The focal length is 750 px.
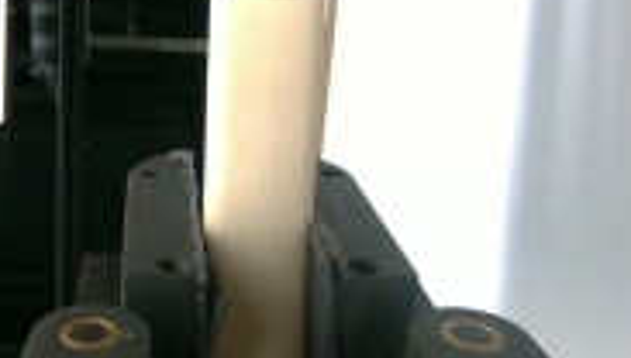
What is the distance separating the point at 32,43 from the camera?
120.2 centimetres

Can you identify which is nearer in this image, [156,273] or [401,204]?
[156,273]

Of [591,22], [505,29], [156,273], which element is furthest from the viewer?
[505,29]

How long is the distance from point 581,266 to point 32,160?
4.432 feet

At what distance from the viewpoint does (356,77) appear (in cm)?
31.9

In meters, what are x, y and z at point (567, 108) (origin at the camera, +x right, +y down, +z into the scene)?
(0.062, -0.018, 0.204)

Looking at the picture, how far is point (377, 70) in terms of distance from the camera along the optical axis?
301 mm

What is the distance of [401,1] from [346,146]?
7.0cm

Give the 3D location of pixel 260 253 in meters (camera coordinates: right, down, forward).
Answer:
(-0.007, 0.008, 0.086)

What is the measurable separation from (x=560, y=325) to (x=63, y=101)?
1041 mm

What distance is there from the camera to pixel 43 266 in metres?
1.448

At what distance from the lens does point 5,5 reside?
5.135ft

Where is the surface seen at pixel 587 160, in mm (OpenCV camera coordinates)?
(65, -5, 198)

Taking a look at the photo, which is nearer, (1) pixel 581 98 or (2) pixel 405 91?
(1) pixel 581 98

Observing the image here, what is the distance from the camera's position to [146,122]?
5.513 ft

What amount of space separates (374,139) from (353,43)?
4.5 centimetres

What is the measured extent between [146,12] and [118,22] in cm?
7.5

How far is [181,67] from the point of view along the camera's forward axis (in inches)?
66.67

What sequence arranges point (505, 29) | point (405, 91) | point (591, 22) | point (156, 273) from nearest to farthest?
point (156, 273) < point (591, 22) < point (505, 29) < point (405, 91)

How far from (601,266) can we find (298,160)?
0.429 feet

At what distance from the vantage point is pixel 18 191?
4.619 feet

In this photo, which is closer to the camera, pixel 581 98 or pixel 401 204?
pixel 581 98

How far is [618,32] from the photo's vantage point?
0.618ft
